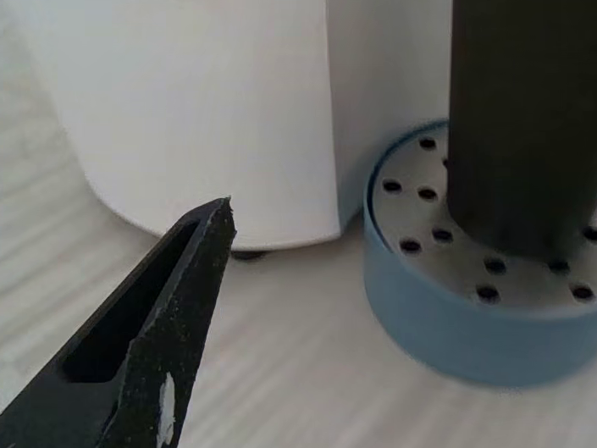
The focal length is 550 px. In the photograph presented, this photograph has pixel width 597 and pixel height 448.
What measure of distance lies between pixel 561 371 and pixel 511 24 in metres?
0.131

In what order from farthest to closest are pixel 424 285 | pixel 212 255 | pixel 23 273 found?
pixel 23 273 → pixel 424 285 → pixel 212 255

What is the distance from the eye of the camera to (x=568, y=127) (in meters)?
0.154

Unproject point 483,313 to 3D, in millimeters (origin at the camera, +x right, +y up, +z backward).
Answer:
(63, -31, -181)

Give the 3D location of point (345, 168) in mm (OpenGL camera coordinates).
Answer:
(20, 23, -232)

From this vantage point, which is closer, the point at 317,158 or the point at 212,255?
the point at 212,255

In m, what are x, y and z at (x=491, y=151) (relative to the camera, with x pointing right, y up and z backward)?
(0.064, 0.024, -0.177)

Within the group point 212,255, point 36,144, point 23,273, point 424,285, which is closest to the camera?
point 212,255

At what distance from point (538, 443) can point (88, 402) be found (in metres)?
0.172

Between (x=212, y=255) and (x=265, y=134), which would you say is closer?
(x=212, y=255)

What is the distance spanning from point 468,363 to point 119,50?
166mm

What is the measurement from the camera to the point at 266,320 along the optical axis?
0.246 m

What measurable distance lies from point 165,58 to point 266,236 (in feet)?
0.283

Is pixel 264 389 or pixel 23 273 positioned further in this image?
pixel 23 273

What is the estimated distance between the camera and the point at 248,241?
25.1cm

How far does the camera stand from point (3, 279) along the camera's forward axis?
0.278m

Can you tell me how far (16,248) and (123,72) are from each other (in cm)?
13.3

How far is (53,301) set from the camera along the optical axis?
0.265 m

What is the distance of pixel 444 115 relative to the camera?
0.876 ft

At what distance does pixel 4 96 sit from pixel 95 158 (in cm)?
18.1

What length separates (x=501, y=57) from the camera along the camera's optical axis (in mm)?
151

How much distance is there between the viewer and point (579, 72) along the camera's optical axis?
0.140 meters

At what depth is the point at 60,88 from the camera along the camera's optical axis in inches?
9.28
